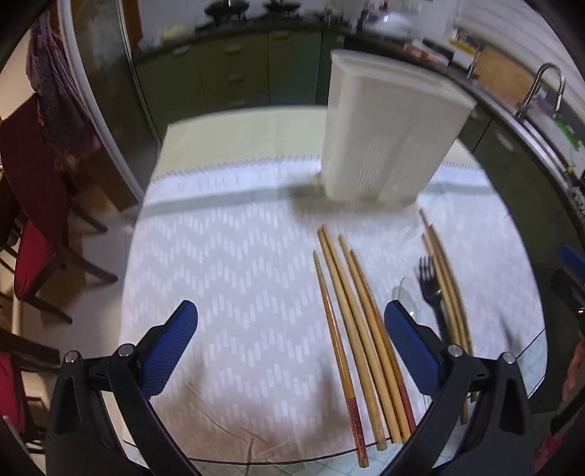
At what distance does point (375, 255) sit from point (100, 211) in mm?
1680

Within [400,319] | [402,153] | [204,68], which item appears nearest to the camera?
[400,319]

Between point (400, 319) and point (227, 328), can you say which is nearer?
point (400, 319)

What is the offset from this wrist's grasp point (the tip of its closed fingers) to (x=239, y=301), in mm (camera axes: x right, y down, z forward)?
(-47, 22, 69)

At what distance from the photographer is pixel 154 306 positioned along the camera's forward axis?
19.2 centimetres

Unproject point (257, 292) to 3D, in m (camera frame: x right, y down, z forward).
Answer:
(-0.031, 0.048, 0.205)

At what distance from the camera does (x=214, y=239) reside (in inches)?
9.14

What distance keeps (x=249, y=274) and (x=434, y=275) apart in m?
0.20

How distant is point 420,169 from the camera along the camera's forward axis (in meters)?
0.22

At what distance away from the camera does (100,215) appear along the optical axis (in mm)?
1116

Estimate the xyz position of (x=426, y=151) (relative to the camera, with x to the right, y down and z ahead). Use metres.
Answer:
(0.144, -0.094, 0.191)

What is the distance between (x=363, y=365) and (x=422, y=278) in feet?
0.37

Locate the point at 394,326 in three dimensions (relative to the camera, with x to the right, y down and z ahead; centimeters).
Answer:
(5.0, 4.1, 9.4)

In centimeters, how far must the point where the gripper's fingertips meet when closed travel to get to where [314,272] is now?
8.9

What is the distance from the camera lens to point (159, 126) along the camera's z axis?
4.221ft

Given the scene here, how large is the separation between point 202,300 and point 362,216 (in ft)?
0.64

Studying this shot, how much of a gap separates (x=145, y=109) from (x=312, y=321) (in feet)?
5.50

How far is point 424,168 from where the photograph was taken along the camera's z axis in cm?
21.5

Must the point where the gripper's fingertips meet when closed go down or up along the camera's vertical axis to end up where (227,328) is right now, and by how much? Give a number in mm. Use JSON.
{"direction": "down", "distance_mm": 44}

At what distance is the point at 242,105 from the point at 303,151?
148.1 cm

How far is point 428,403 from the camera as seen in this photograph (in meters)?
0.15

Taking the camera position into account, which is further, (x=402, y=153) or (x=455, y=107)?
(x=402, y=153)

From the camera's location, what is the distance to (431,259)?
22.5 cm

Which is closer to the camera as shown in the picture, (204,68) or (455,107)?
(455,107)

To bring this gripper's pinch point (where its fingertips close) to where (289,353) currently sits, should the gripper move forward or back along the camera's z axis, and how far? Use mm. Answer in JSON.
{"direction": "forward", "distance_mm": 47}

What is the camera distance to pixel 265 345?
0.18 m

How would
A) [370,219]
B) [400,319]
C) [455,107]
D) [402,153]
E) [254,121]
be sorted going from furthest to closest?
[254,121], [370,219], [402,153], [455,107], [400,319]
